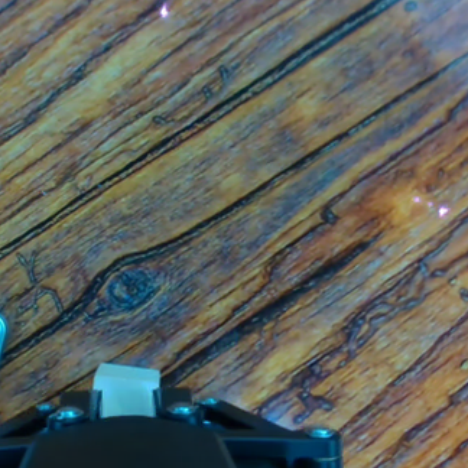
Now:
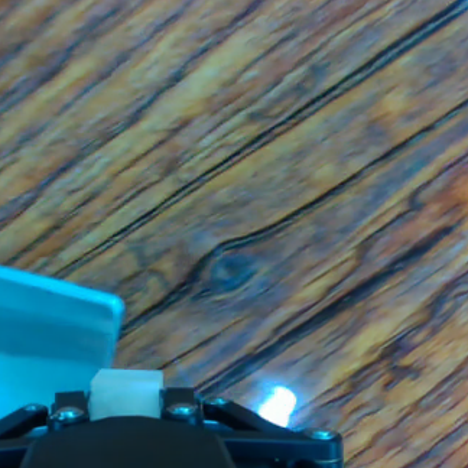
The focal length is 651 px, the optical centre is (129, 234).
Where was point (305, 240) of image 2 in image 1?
[210, 255]
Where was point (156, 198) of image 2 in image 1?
[51, 207]
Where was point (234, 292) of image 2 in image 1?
[134, 312]
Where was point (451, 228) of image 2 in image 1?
[368, 244]
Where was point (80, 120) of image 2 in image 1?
out of view
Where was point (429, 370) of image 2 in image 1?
[345, 400]
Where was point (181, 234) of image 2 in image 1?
[76, 247]
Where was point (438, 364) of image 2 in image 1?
[354, 394]
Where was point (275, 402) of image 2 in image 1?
hidden
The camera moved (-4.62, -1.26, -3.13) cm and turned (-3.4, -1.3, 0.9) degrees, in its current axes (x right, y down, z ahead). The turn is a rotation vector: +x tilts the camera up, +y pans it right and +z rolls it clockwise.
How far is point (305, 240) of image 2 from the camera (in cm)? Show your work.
Match in image 1: (210, 255)
Lens distortion: small
Without the rotation = (210, 255) rotated by (3.4, 1.3, -0.9) degrees = (225, 215)
Disparity in x = 225 - 305 = -80 px
Pixels from centre = 225 - 129 = 96 px
Depth = (focal length * move right - pixels from centre * move ahead) / disparity = (651 * (-4.62) - 96 * (-3.13)) / (-80) = (-3007.62 - (-300.48)) / (-80) = -2707.14 / (-80) = 33.8 cm
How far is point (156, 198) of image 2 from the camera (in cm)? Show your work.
Match in image 1: (51, 207)
Lens distortion: small
Without the rotation = (51, 207) rotated by (3.4, 1.3, -0.9) degrees = (65, 169)
Disparity in x = 65 - 156 = -91 px
Pixels from centre = 65 - 129 = -64 px
Depth = (focal length * move right - pixels from centre * move ahead) / disparity = (651 * (-4.62) - (-64) * (-3.13)) / (-91) = (-3007.62 - 200.32) / (-91) = -3207.94 / (-91) = 35.3 cm
